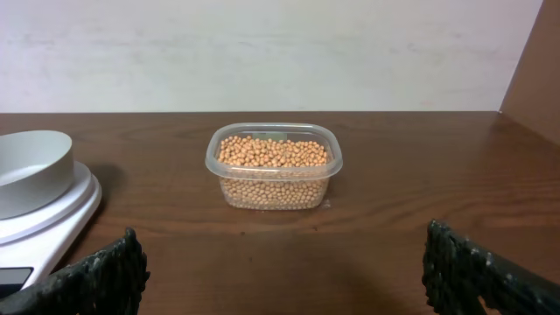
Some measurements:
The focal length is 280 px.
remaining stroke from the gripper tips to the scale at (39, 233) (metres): 0.15
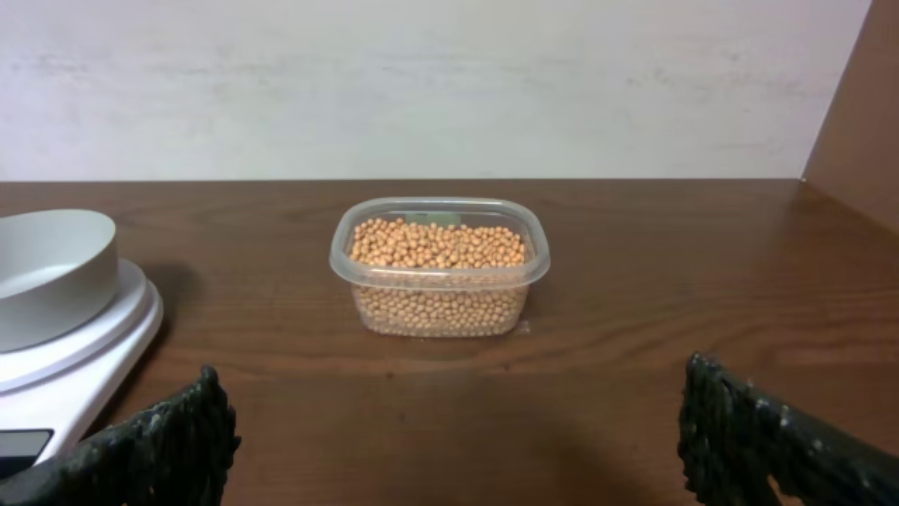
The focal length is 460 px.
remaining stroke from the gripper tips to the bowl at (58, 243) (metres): 0.22
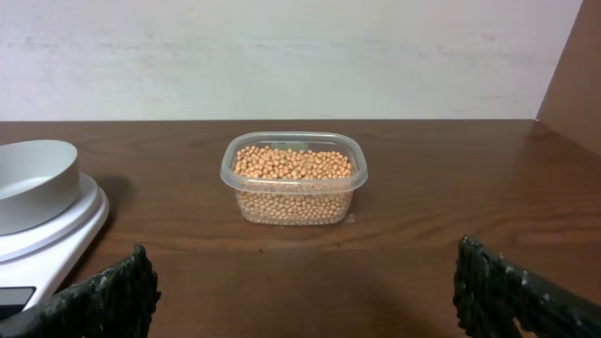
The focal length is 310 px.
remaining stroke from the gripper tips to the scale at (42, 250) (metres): 0.15
